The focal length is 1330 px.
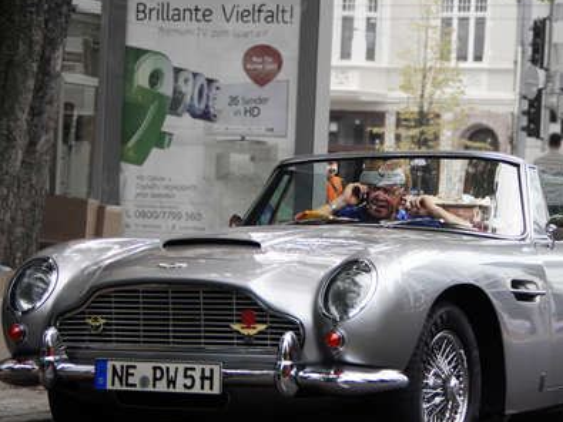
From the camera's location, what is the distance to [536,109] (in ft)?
73.5

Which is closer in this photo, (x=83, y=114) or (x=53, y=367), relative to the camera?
(x=53, y=367)

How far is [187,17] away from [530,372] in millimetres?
5716

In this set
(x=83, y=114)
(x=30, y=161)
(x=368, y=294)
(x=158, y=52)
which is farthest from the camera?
(x=83, y=114)

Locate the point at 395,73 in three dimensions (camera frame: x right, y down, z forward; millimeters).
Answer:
(4032, -4863, 46941)

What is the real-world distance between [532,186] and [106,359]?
2.50 m

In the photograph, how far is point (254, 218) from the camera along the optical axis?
692 centimetres

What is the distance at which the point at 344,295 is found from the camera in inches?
205

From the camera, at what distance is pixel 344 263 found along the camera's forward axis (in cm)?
532

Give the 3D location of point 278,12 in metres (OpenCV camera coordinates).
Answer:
(-0.02, -1.60, 10.77)

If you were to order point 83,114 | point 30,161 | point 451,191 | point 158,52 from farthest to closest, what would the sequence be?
1. point 83,114
2. point 158,52
3. point 30,161
4. point 451,191

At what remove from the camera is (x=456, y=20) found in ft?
151

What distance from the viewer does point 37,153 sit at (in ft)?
29.7

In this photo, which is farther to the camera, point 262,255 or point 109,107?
point 109,107

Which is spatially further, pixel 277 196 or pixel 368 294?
pixel 277 196

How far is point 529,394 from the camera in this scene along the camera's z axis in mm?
6112

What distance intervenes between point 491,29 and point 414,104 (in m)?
4.05

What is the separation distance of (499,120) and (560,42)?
156 inches

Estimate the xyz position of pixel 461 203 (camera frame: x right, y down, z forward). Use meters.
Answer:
(0.88, -0.04, 6.51)

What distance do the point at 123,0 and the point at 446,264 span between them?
6.12 meters

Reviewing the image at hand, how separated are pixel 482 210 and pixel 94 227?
4478 millimetres

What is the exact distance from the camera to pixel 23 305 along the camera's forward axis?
578 cm

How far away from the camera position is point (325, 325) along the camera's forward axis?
5152 millimetres
